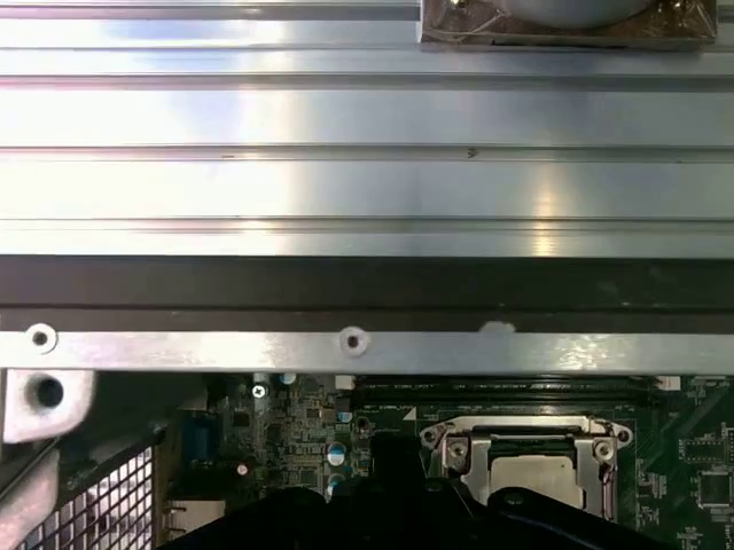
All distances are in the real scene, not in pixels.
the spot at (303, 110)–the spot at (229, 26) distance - 2.5 inches.
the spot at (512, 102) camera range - 9.8 inches.
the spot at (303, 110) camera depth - 9.8 inches.
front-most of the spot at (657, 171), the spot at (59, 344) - The spot at (59, 344).
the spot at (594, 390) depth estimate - 8.6 inches.
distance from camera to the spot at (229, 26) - 9.9 inches.
